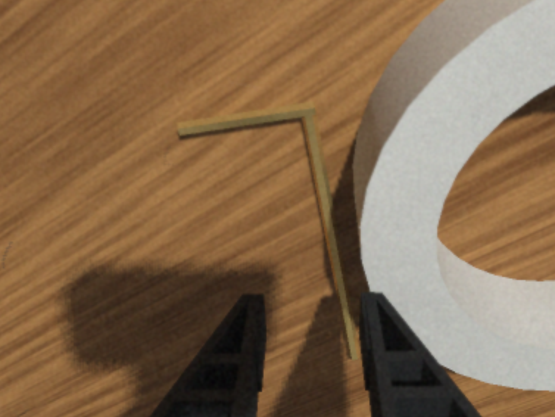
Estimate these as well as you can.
1. How far off is point [383, 59] from whoever took this picture?
The z-distance from the camera to point [383, 59] is 11.7cm.
2. From where the camera stands, is point [12, 295] or the hex key @ [320, 186] closer?
The nearer to the camera, of point [12, 295] and the hex key @ [320, 186], is the hex key @ [320, 186].
3. depth of point [136, 233]
The camera is separated from point [136, 233] by 14.8cm.
4. Camera distance of point [256, 170]?
The z-distance from the camera to point [256, 170] is 13.5cm.
5. Say the depth of point [224, 209].
The estimated depth of point [224, 209] from the camera is 14.2cm.
